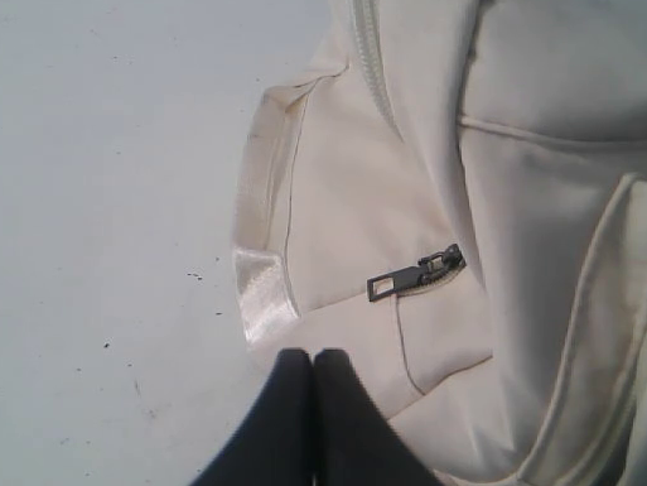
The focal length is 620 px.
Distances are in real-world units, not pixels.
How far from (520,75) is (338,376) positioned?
7.8 centimetres

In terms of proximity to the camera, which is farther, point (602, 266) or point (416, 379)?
point (416, 379)

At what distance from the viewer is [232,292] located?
295mm

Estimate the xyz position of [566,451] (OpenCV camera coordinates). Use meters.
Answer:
(0.060, 0.052, 0.159)

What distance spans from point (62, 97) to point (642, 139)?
0.394 meters

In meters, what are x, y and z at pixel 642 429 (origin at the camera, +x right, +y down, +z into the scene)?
(0.069, 0.040, 0.138)

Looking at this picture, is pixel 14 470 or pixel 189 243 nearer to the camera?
pixel 14 470

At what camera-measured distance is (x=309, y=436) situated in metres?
0.089

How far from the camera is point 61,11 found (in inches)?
21.05

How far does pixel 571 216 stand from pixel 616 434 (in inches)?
2.17

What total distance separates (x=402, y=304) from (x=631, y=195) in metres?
0.091

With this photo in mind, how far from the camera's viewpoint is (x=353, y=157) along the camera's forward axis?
277 millimetres

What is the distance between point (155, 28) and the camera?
50.7 centimetres

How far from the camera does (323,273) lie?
246mm

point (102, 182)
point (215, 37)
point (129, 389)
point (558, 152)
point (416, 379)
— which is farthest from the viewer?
point (215, 37)

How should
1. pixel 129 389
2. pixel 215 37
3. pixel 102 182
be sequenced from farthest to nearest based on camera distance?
pixel 215 37 > pixel 102 182 > pixel 129 389

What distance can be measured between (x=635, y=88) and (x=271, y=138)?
8.16 inches

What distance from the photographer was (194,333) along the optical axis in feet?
0.914

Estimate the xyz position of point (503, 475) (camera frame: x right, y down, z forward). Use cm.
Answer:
(4.9, 6.3, 17.4)

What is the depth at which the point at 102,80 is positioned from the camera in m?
0.446

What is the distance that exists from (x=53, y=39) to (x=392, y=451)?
0.509 m

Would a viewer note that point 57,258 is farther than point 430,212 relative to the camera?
Yes

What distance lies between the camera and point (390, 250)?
0.235m
